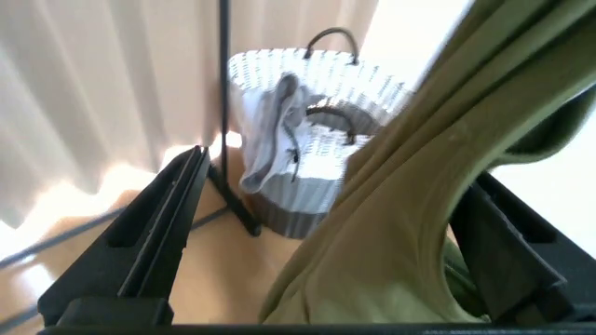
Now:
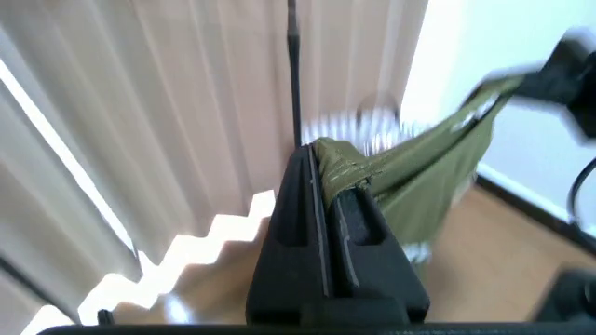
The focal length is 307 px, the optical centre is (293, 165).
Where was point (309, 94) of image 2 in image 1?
[248, 19]
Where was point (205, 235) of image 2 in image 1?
[94, 193]
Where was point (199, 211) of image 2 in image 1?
[82, 156]
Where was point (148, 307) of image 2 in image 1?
out of view
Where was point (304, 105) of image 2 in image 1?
[239, 33]
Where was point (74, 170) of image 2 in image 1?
out of view
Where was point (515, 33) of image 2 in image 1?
out of view
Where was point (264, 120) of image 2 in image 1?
[183, 41]
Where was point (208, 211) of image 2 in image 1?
[96, 158]
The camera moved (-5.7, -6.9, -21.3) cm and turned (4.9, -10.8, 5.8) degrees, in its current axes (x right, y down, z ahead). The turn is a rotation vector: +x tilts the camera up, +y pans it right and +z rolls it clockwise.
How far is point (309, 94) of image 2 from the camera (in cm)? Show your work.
Match in image 1: (248, 19)
Lens distortion: small
With the camera's turn undone = (248, 19) rotated by (-4.9, 10.8, -5.8) degrees = (294, 54)
Shift in y = 54 - 94 = -40 px
Pixels from centre = 54 - 165 = -111 px
Depth = (focal length · move down - pixels from centre · move ahead) / shift = (307 · (-6.9) - (-111) · (-21.3)) / (-40) = (-2118.3 - 2364.3) / (-40) = -4482.6 / (-40) = 112.1 cm
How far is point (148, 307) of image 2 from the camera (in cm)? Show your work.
Match in image 1: out of view, so can't triangulate
Depth by eye ≈ 104.8 cm
